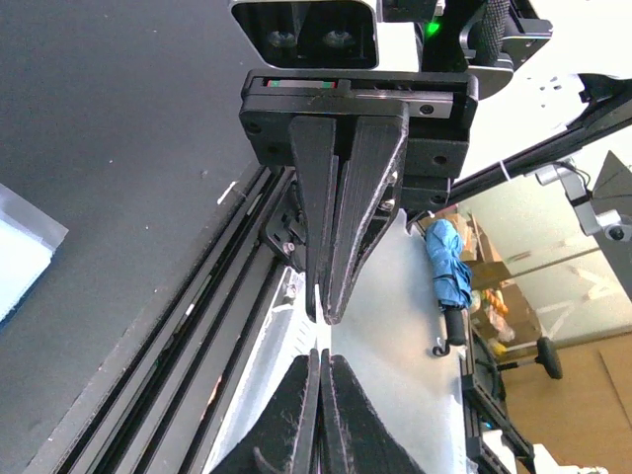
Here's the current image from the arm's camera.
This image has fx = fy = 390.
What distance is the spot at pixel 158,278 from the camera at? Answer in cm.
30.6 centimetres.

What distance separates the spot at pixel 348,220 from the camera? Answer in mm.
147 millimetres.

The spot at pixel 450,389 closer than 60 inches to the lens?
Yes.

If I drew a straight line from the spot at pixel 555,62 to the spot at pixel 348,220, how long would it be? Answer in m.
0.272 metres.

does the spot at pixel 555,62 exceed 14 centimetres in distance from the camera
Yes.

